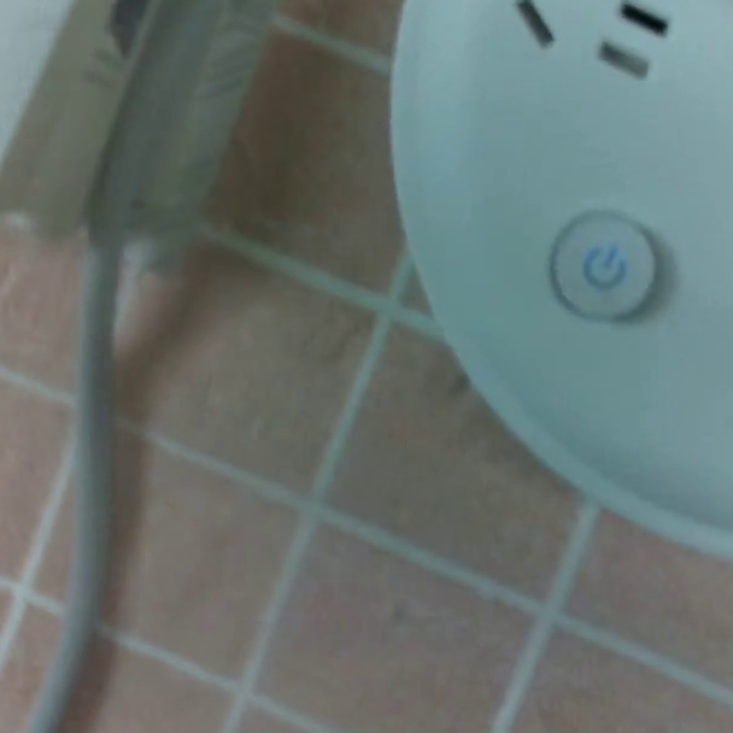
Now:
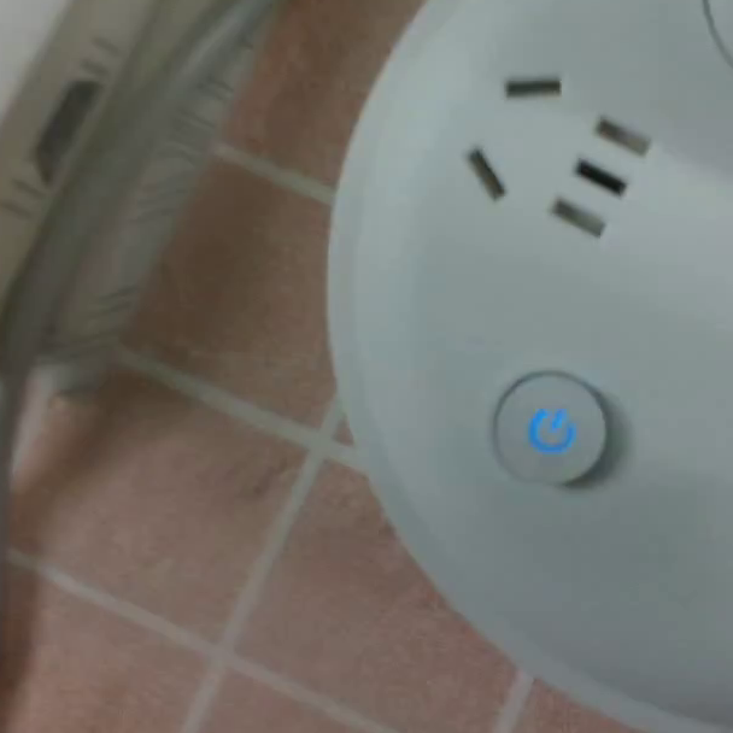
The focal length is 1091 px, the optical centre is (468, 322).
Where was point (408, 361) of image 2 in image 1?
[468, 209]
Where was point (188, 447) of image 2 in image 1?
[269, 314]
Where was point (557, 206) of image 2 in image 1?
[603, 50]
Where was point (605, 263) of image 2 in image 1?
[650, 104]
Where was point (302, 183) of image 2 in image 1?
[358, 53]
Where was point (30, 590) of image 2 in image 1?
[137, 453]
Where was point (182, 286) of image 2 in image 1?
[255, 165]
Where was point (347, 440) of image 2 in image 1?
[414, 302]
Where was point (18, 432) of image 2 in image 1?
[114, 305]
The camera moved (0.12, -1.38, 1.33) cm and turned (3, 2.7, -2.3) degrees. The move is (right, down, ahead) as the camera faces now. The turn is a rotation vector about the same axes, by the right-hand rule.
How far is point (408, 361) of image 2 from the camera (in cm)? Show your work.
Same point in image 1: (468, 209)
Lens distortion: small
Corrected for the turn = (468, 209) rotated by (-3, -2.7, 2.3) degrees = (420, 265)
Parallax in y = 265 - 361 = -96 px
Pixels from centre = 265 - 322 = -57 px
Depth = (focal length * move down - pixels from centre * move ahead) / parallax = (1091 * (-1.38) - (-57) * 1.33) / (-96) = (-1505.58 - (-75.81)) / (-96) = -1429.77 / (-96) = 14.9 cm
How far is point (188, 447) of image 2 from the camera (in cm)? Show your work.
Same point in image 1: (269, 314)
Lens distortion: small
Corrected for the turn = (269, 314) rotated by (-3, -2.7, 2.3) degrees = (215, 362)
Parallax in y = 362 - 447 = -85 px
Pixels from centre = 362 - 322 = 40 px
Depth = (focal length * move down - pixels from centre * move ahead) / parallax = (1091 * (-1.38) - 40 * 1.33) / (-85) = (-1505.58 - 53.2) / (-85) = -1558.78 / (-85) = 18.3 cm
